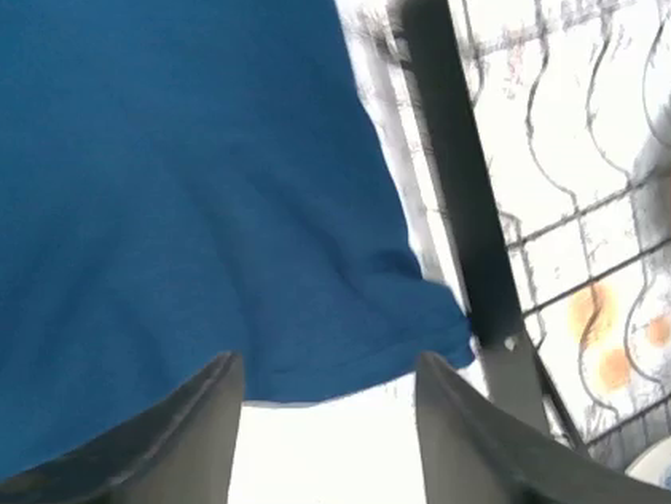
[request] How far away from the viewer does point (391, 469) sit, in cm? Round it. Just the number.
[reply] 33
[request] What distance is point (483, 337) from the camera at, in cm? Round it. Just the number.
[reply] 30
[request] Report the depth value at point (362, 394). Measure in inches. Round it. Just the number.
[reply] 12
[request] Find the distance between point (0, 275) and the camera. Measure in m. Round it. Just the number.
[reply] 0.24
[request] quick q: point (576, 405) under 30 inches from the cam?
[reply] yes
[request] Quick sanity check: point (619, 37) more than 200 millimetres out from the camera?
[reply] yes
